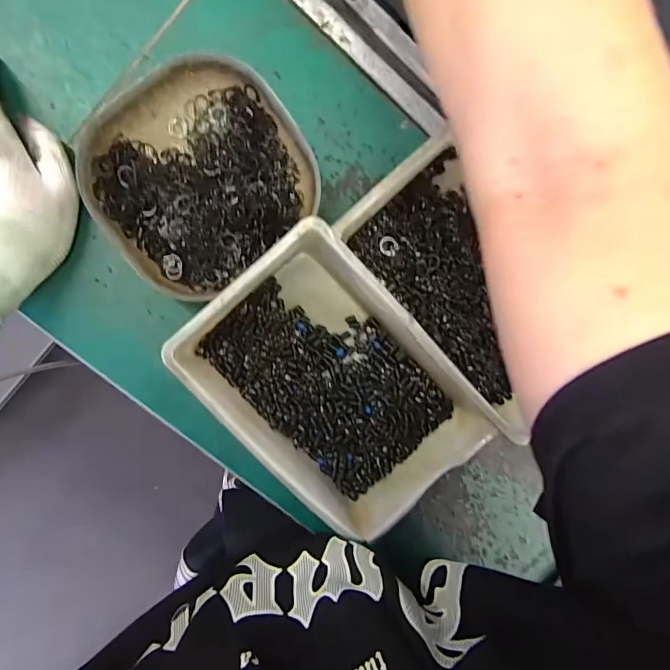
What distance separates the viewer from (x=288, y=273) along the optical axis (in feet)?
1.106

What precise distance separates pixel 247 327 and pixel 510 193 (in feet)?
0.652

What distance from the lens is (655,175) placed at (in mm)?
176

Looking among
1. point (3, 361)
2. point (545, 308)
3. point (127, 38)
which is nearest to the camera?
point (545, 308)

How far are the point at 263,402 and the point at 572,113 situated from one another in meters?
0.253

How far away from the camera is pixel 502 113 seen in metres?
0.199

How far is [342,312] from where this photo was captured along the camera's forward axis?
349 mm

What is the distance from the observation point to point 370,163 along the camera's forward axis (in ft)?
1.131

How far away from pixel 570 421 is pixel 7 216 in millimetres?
329

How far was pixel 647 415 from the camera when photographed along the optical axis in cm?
16.1

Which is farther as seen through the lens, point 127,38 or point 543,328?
point 127,38

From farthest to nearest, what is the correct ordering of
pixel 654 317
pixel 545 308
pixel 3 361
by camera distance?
pixel 3 361 > pixel 545 308 > pixel 654 317

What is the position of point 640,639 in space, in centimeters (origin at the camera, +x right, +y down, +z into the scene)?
(10.4, 10.5, 15.9)

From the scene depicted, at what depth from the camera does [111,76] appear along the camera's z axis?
31.1cm

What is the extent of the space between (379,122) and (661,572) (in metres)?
0.312

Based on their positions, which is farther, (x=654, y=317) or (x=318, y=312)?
(x=318, y=312)

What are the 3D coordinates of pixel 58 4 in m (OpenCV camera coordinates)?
(-0.191, -0.227, 0.298)

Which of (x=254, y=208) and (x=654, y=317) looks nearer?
(x=654, y=317)

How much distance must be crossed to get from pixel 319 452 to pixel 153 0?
35.4 centimetres

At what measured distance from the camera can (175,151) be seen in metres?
0.316

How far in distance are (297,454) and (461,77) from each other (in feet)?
0.866

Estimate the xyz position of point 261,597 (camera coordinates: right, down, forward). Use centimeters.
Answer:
(-4.7, 16.6, 27.8)

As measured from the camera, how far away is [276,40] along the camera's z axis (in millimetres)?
325
